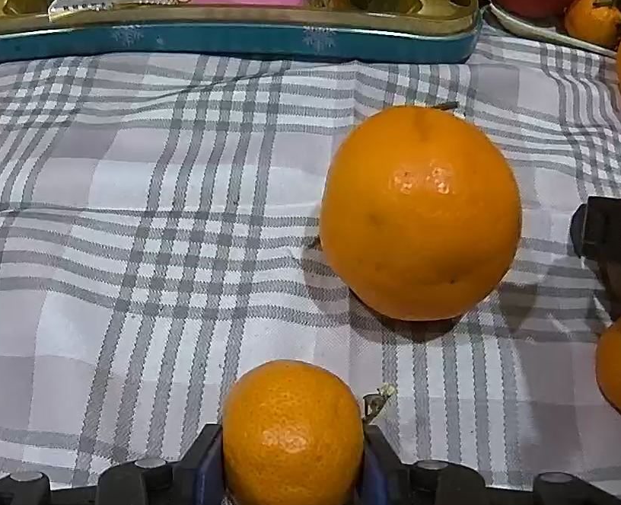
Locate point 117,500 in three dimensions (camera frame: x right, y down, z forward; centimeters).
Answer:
(-3.1, 4.0, 8.2)

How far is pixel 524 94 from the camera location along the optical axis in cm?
28.4

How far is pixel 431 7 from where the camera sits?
0.277 m

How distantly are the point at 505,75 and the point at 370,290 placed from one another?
0.179m

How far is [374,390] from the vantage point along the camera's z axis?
0.601ft

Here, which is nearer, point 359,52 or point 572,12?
point 359,52

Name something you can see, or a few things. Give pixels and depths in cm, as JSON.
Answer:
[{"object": "small mandarin", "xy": [292, 442], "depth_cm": 12.0}, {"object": "big orange", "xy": [420, 212], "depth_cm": 15.8}]

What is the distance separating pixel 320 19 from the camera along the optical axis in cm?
27.0

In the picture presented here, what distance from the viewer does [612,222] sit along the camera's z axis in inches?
6.18

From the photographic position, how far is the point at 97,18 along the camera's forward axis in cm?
26.3

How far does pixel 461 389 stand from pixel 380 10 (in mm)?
201

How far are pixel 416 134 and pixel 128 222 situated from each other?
0.380 ft

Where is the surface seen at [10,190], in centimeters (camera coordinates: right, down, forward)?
(-12.9, -2.9, 21.9)

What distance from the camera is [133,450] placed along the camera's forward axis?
16.2 cm

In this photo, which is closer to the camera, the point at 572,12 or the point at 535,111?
the point at 535,111

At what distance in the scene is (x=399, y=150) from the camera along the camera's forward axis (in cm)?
16.5

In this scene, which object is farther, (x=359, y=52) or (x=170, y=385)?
(x=359, y=52)

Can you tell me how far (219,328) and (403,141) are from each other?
0.286 feet
